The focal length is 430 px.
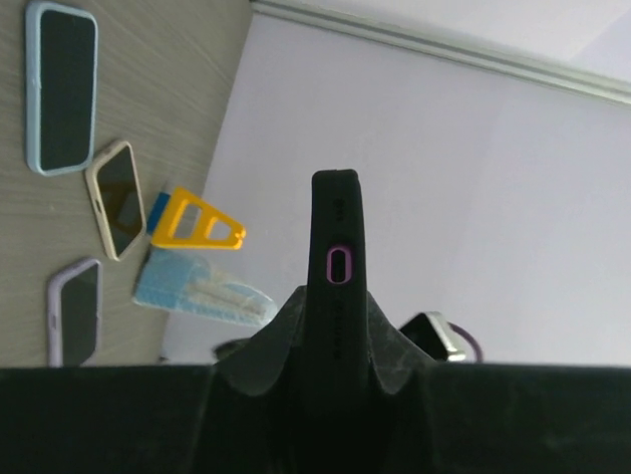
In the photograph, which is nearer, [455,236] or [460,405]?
[460,405]

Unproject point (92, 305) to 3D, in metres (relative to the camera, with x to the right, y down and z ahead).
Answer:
(-0.286, 0.088, 0.568)

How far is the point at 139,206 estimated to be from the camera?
612mm

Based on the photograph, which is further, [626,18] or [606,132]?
[606,132]

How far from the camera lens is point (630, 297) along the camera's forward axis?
783mm

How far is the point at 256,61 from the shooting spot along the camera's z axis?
2.803ft

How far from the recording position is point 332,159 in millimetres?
845

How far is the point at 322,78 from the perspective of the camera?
842 mm

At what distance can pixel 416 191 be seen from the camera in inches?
32.54

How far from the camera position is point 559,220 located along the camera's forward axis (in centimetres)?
79.5

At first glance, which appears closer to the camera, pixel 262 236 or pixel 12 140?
pixel 12 140

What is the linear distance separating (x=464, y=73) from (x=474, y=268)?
37.1 centimetres

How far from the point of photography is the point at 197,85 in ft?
2.289

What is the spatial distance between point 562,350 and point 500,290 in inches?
6.52

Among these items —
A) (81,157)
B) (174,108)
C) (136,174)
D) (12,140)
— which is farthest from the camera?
(174,108)

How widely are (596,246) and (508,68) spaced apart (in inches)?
14.66

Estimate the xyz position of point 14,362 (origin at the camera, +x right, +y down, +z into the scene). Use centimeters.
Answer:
(-32.1, 13.4, 47.4)

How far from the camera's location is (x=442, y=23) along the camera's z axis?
0.743m

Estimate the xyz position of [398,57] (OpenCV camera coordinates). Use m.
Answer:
(0.161, -0.344, 0.823)

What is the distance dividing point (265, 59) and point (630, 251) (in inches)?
31.08

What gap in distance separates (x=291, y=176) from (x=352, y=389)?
2.603ft

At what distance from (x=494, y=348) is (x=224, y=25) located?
759mm

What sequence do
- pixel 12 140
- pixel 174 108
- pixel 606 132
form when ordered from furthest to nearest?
pixel 606 132
pixel 174 108
pixel 12 140
